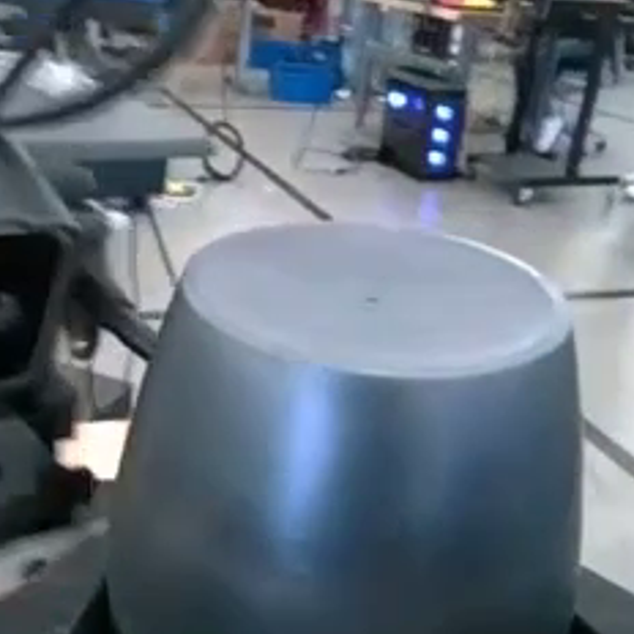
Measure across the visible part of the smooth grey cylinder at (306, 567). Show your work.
True size ≈ 4.1 cm
Edge pixels: (110, 567), (575, 567)
Size in the image = 575 - 110 = 465 px
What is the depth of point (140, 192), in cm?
95.0
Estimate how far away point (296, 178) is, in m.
4.841
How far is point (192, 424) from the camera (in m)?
0.072
